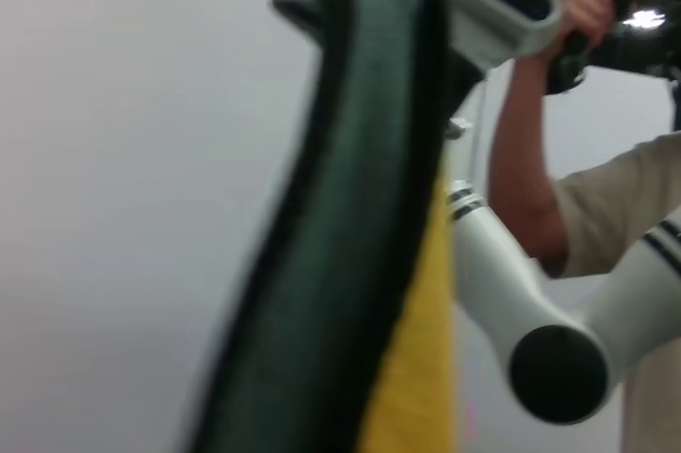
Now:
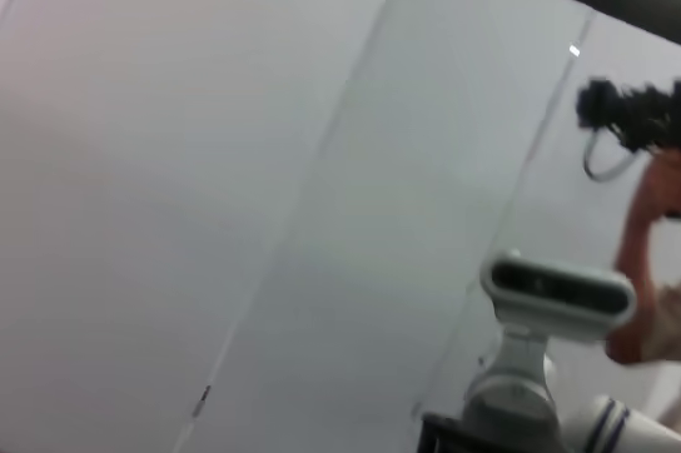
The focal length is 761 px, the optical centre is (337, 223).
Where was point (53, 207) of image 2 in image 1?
[19, 370]
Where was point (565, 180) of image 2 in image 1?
hidden
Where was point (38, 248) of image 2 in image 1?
[10, 423]
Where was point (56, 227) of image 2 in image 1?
[28, 392]
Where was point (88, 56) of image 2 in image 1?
[26, 193]
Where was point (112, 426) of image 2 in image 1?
out of view
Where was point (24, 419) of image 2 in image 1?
out of view
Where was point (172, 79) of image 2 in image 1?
[126, 197]
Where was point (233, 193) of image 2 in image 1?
[220, 305]
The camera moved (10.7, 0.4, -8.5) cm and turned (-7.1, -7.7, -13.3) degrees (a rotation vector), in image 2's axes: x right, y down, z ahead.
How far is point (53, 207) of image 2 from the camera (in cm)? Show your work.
Same point in image 1: (19, 370)
Lens distortion: small
Corrected for the turn = (19, 370) rotated by (7.1, 7.7, 13.3) degrees = (122, 209)
Disparity in x = 122 − 53 = 69 px
Pixels from centre = 122 − 337 = -215 px
Depth = (focal length × move right − pixels from centre × move ahead) / disparity = (761 × 10.7 − (-215) × (-8.5)) / 69 = (8142.7 − 1827.5) / 69 = 6315.2 / 69 = 91.5 cm
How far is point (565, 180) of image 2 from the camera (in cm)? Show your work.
Same point in image 1: hidden, so can't triangulate
Depth ≈ 130.2 cm
